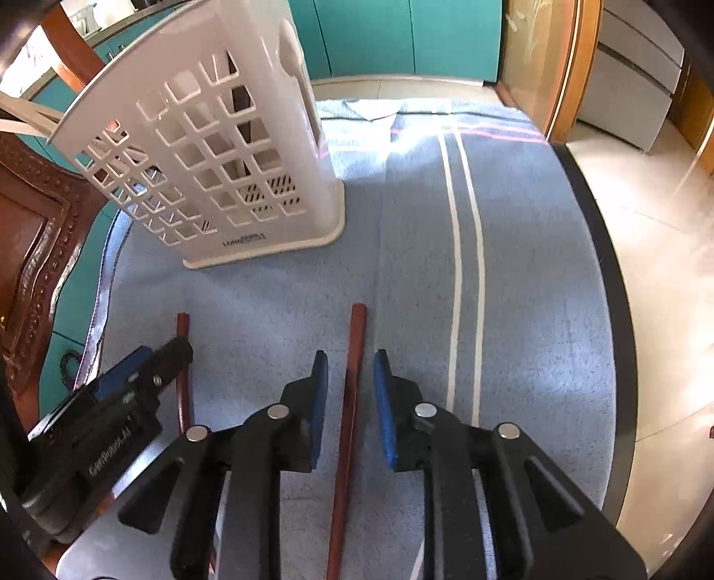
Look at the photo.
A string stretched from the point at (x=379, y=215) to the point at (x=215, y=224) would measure 93 millimeters.
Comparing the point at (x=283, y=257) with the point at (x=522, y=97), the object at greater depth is the point at (x=522, y=97).
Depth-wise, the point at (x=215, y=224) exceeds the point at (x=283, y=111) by 51 millimeters.
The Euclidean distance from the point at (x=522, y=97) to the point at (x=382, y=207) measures 1153 millimeters.
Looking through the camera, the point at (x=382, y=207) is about 156 millimeters away.
